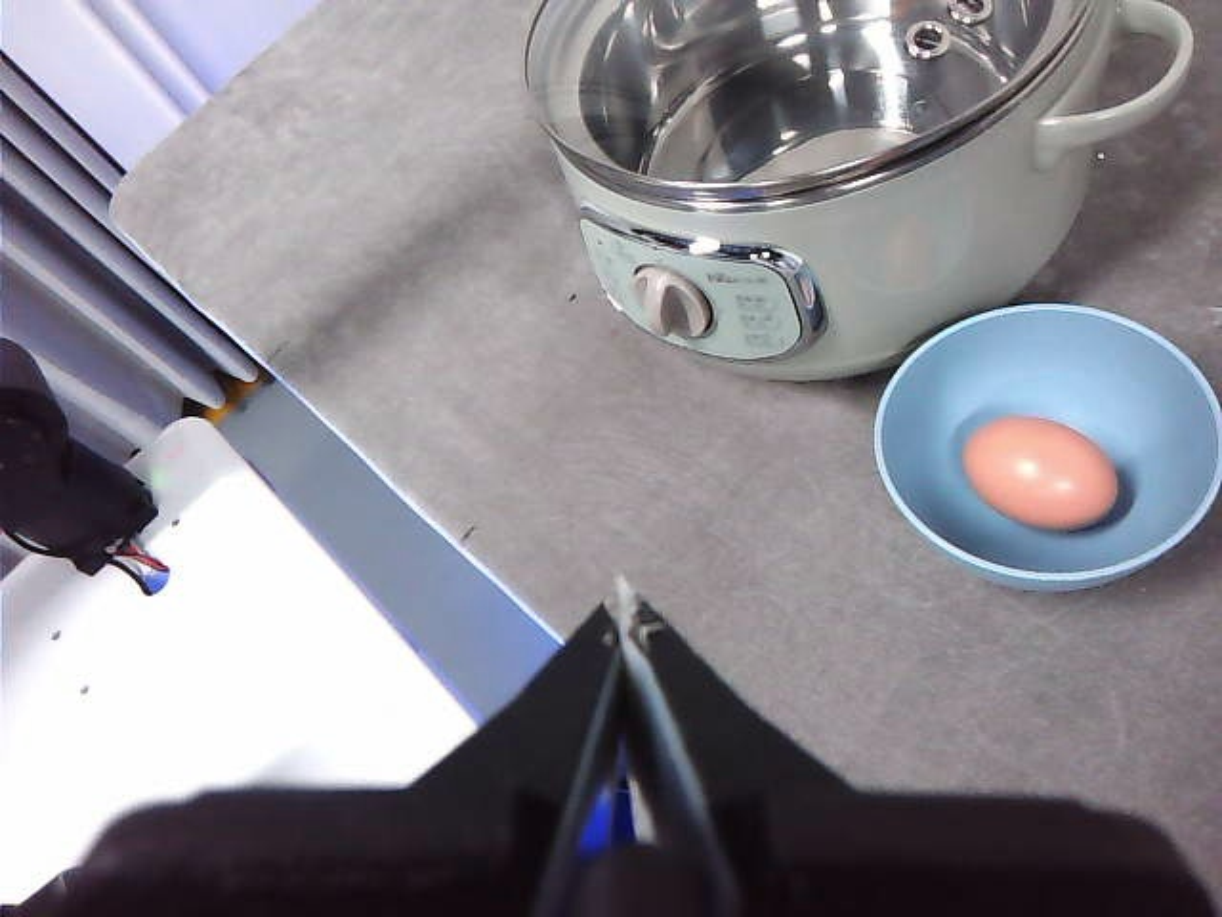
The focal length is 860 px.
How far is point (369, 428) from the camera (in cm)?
51.6
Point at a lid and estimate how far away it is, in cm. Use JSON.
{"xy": [680, 100], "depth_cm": 45.7}
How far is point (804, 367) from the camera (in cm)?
39.5
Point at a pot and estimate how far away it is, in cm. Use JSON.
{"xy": [812, 182], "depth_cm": 31.2}
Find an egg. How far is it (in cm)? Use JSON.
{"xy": [1045, 476], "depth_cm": 34.1}
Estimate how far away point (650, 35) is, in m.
0.435
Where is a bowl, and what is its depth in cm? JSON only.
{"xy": [1079, 367], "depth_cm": 36.0}
